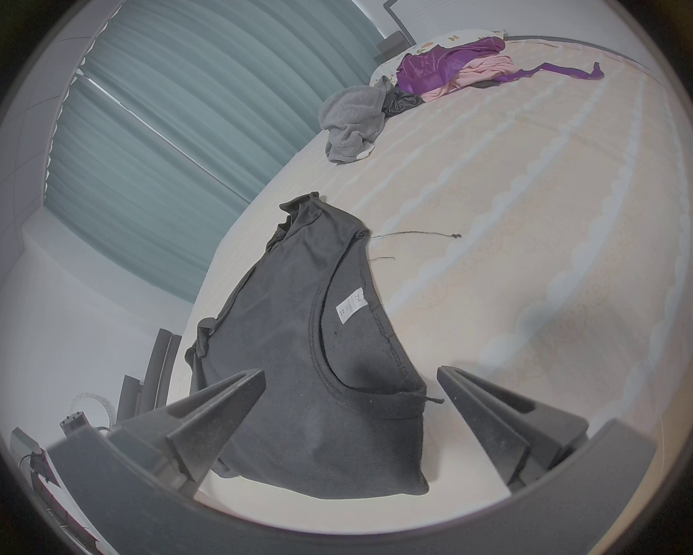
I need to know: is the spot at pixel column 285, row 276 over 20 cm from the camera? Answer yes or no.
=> Yes
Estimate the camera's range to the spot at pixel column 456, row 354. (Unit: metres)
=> About 0.102 m
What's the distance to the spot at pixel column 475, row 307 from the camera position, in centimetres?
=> About 10.8 cm
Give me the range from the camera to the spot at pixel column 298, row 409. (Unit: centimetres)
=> About 14.4 cm
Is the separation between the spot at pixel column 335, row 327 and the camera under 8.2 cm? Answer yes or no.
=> No
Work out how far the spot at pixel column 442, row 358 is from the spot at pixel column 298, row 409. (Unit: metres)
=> About 0.128 m
